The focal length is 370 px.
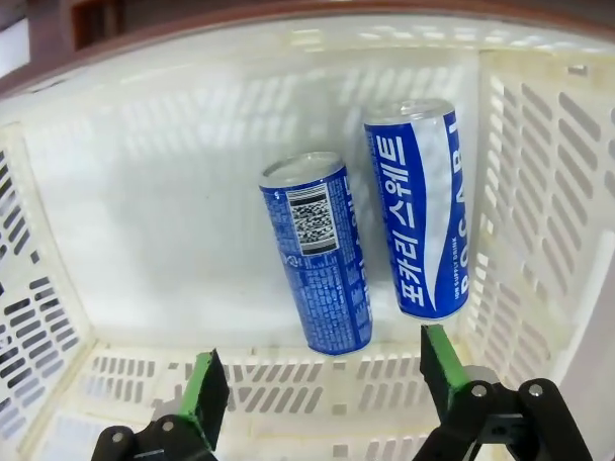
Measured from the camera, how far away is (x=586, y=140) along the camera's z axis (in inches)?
4.44

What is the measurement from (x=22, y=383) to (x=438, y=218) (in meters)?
0.34

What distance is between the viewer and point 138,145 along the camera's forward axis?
0.24 meters

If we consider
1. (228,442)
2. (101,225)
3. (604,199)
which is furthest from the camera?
(101,225)

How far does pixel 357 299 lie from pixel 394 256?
0.04m

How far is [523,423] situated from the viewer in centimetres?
8.1

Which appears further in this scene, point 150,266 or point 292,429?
point 150,266

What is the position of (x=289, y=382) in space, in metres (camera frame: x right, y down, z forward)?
(-0.014, 0.123, 0.279)

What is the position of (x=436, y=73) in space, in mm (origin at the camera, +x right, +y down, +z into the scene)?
(79, -98, 203)

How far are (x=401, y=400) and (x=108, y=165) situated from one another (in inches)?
11.15

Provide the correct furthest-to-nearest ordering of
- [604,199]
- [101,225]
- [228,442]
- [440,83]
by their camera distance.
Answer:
[101,225] > [228,442] > [440,83] > [604,199]

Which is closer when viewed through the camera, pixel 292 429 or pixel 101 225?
pixel 292 429

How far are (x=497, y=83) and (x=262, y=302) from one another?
23.4 cm

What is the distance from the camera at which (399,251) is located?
21.5cm

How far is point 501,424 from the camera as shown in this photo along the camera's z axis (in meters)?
0.08

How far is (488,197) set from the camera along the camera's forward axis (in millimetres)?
223

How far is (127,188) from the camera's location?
25.4 centimetres

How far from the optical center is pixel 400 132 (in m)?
0.18

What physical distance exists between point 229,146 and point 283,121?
1.58 inches

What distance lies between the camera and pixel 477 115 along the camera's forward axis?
21.3 cm

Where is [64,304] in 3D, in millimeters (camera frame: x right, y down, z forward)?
(-233, 70, 293)

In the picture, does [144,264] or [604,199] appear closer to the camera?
[604,199]

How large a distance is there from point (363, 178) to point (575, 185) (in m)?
0.14
